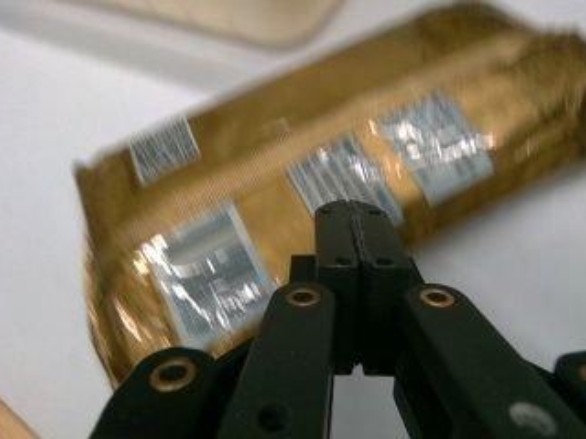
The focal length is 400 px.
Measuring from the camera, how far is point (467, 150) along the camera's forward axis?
0.12 metres

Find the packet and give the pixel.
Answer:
(292, 165)

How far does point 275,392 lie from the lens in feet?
0.17

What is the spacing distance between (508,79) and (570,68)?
2.2 cm

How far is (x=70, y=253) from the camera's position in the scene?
0.512 feet

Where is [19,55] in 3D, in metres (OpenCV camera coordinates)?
(-0.152, -0.091, 0.227)

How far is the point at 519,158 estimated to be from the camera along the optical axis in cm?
12.5

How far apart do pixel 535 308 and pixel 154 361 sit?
10.9 centimetres

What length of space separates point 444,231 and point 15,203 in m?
0.17

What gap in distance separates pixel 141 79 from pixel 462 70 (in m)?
0.15

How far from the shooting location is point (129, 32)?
0.22 meters

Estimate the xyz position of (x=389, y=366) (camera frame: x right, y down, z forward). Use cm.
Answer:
(1.9, 3.0, 7.9)

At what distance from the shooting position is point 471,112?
129 millimetres

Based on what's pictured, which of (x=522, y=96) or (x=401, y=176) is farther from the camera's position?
(x=522, y=96)

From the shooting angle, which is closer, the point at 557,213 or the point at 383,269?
the point at 383,269

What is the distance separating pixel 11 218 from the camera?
0.557ft

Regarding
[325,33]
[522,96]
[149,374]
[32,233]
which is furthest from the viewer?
[325,33]

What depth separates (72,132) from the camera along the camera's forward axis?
0.618ft
